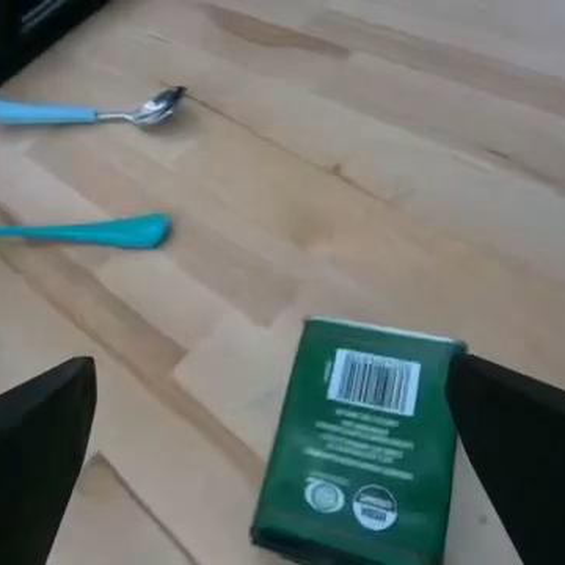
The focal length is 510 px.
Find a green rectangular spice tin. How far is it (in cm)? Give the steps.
Pixel: (353, 503)
Opposite edges: (277, 433), (452, 463)
Size in pixels = √((452 - 277)² + (463 - 433)²) = 178 px
Real size ≈ 5.5 cm
Depth = focal length · real size / size in pixels = 510 · 5.5 / 178 = 15.8 cm
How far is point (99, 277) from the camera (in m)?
0.27
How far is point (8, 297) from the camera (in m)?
0.27
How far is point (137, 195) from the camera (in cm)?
29.2
